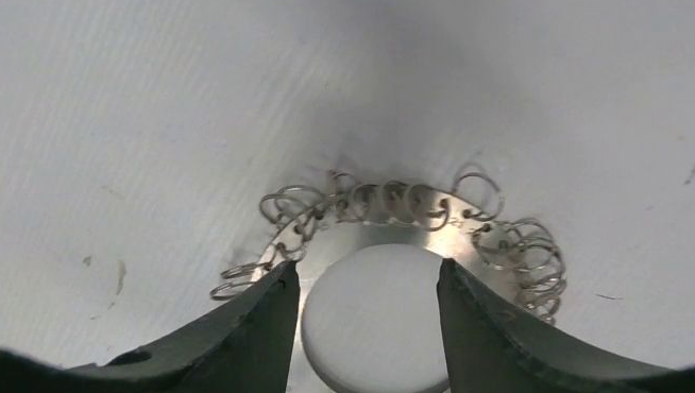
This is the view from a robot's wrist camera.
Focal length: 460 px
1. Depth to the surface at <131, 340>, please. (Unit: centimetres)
around 22.4 centimetres
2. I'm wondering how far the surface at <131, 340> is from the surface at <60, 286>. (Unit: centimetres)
around 4.1 centimetres
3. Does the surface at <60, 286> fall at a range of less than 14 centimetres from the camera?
no
